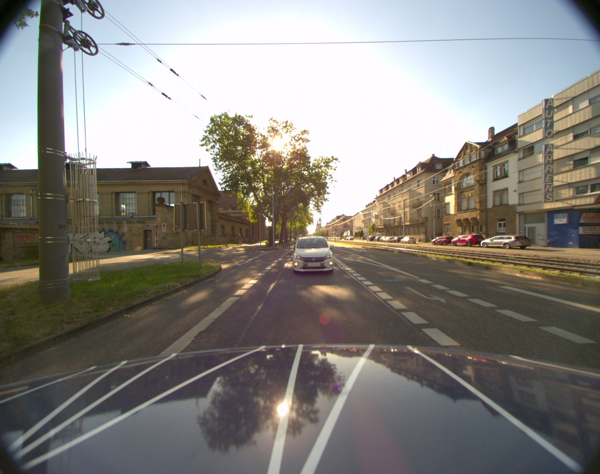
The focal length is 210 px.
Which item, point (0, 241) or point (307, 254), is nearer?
point (307, 254)

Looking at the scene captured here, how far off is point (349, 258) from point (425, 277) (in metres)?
6.39

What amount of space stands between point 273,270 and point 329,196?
3514 centimetres

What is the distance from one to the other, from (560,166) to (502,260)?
18.6 m

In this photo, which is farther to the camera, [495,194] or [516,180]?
[495,194]

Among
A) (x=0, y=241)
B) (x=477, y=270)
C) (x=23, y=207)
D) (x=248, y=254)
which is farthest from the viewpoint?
(x=23, y=207)

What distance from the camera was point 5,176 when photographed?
27.9 metres

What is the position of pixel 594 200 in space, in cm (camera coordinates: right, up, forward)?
(2662, 353, 1912)

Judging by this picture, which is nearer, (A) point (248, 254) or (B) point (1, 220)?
(A) point (248, 254)

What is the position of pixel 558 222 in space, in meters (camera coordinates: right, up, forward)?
(26.86, 1.72, 22.02)

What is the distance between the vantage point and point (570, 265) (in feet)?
36.2

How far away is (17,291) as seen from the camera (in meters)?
5.66

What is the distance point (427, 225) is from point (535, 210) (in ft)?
73.1

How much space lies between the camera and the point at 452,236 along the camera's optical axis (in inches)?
1490

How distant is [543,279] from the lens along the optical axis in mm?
6294

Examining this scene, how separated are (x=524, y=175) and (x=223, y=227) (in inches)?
1692

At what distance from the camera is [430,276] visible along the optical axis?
25.5 feet

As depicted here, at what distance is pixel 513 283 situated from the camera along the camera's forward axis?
6.41m

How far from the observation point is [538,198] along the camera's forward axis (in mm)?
23979

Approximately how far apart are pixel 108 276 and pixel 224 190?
20.9 metres

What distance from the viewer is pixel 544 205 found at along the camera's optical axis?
23168 millimetres

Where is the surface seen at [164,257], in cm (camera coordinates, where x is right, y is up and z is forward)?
(-910, -124, 1399)

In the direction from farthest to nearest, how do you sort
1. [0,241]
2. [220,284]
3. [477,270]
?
[0,241] > [477,270] > [220,284]
